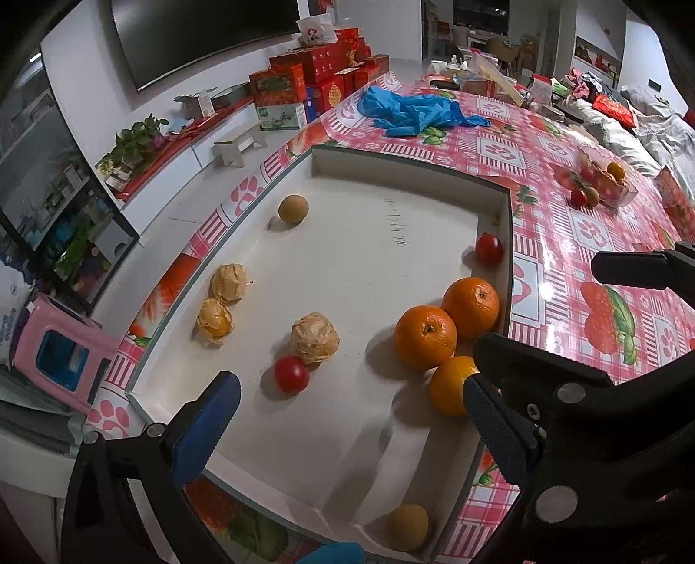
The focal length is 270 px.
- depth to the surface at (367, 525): 113 millimeters.
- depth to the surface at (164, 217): 1162 millimeters.
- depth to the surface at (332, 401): 155 millimeters.
